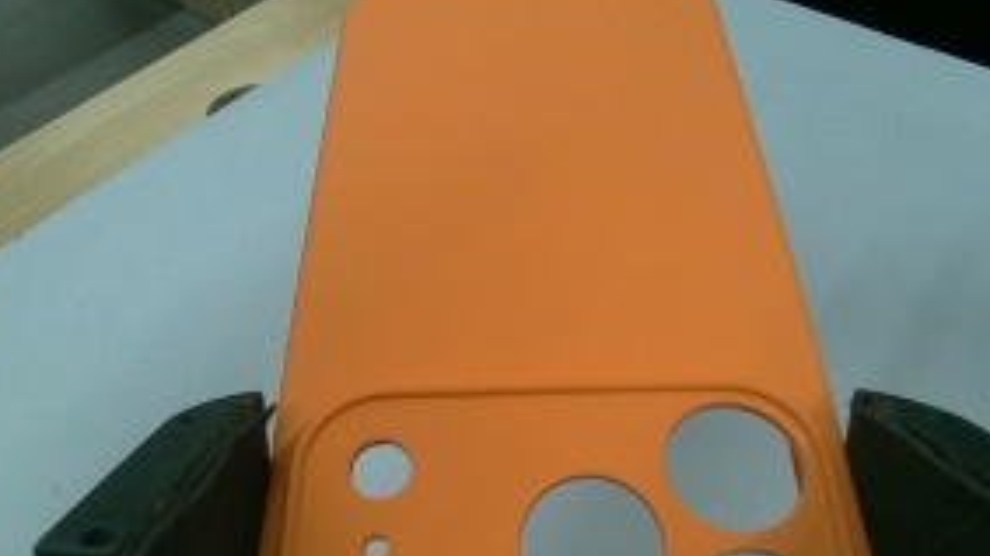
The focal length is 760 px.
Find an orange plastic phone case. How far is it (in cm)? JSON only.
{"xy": [550, 295], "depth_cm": 10.6}
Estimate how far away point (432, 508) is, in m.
0.090
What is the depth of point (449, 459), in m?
0.093
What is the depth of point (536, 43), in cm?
15.2
